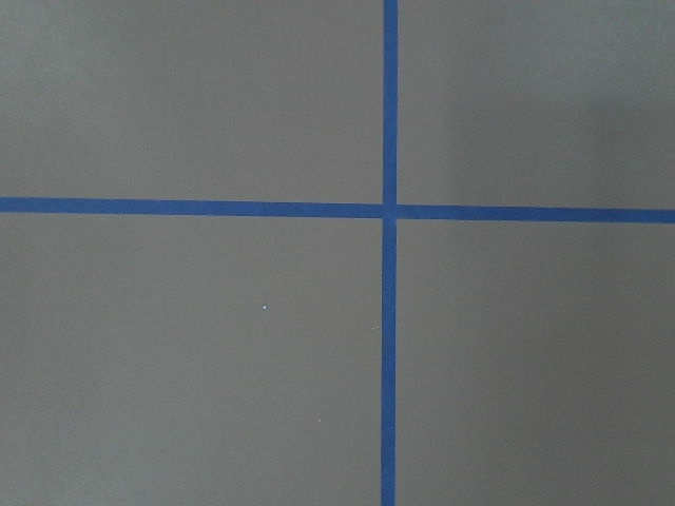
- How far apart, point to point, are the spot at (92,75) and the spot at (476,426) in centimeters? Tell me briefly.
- The 3D distance between the spot at (92,75) and the spot at (476,426) comes to 36.3 cm.
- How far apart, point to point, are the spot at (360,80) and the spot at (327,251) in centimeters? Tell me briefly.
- The 3D distance between the spot at (360,80) and the spot at (327,251) comes to 12.3 cm.
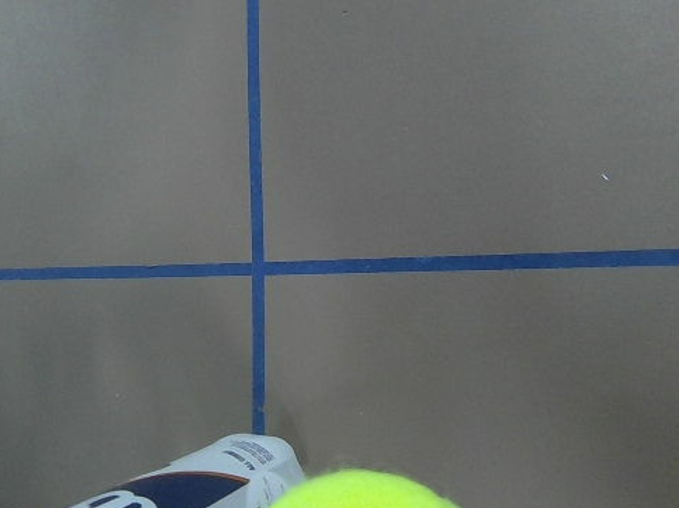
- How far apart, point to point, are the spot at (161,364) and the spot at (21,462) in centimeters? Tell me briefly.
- The 3D distance between the spot at (161,364) and the spot at (21,462) comes to 16.7 cm.
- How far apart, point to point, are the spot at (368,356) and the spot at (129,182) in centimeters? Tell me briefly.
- The 3D distance between the spot at (368,356) and the spot at (129,182) comes to 24.5 cm.
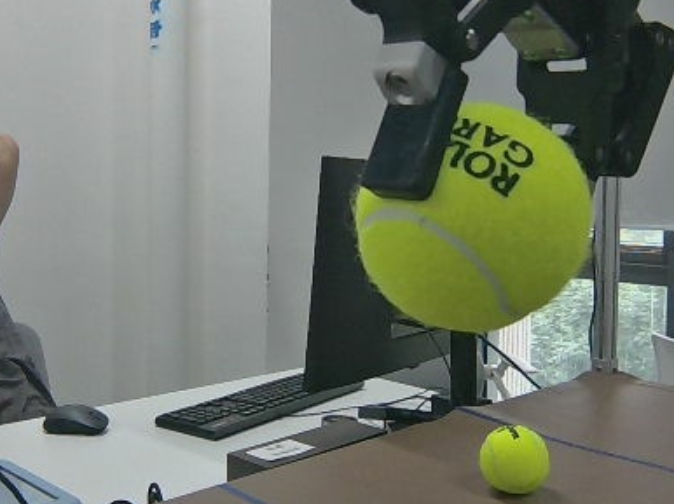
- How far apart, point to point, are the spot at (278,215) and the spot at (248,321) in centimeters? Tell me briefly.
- The 3D distance between the spot at (278,215) and the spot at (248,321) comes to 35.0 cm.
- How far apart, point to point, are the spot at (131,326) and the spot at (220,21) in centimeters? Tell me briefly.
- The 3D distance between the spot at (131,326) and the spot at (220,21) comes to 108.4 cm.
